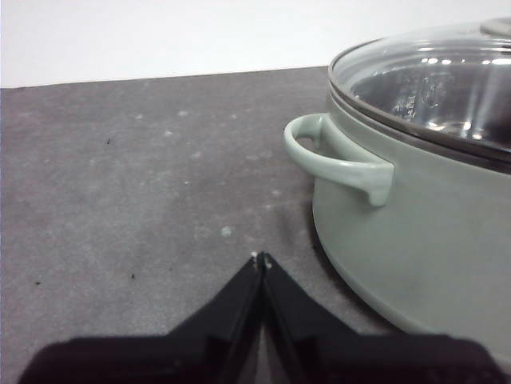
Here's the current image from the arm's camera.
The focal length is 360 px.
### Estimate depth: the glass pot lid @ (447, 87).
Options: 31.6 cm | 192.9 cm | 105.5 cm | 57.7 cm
31.6 cm

